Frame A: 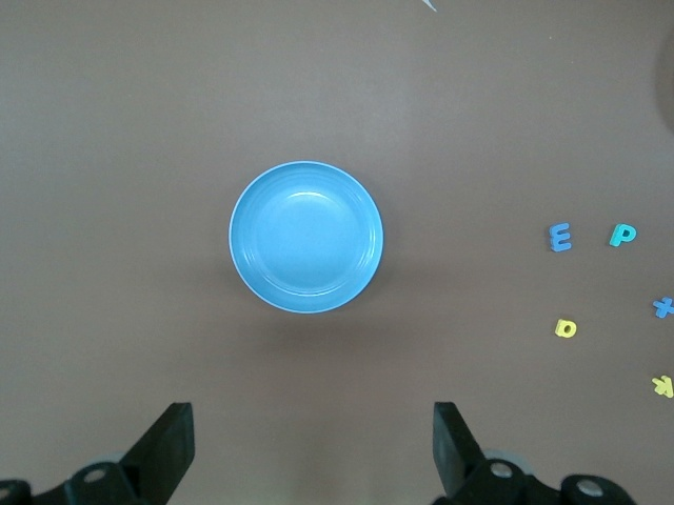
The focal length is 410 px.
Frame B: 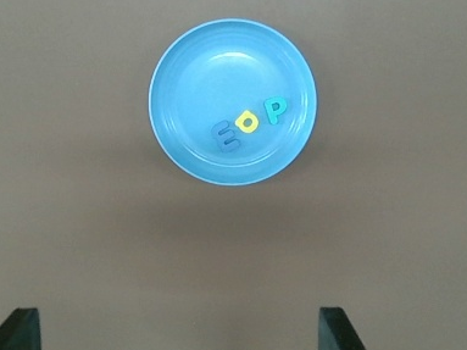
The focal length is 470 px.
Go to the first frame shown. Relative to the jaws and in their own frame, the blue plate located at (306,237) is 34 mm to the left, 55 mm up and 384 mm forward.
